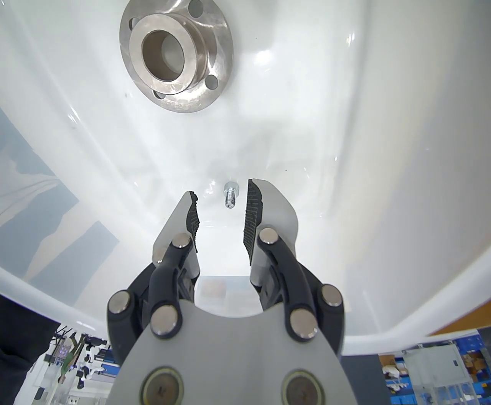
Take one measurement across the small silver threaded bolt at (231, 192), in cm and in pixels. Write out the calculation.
Physical size: about 2.2 cm
Edge pixels: (231, 181), (231, 208)
Size in pixels = 208 - 181 = 27 px
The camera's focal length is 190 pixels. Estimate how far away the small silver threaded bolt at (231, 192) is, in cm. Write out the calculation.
Depth = focal length * physical size / size in pixels = 190 * 2.2 / 27 = 15.5 cm
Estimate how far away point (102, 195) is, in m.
0.171
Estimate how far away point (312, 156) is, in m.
0.130
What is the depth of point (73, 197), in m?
0.175
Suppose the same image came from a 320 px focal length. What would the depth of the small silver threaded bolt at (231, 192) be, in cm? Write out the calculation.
Depth = focal length * physical size / size in pixels = 320 * 2.2 / 27 = 26.1 cm
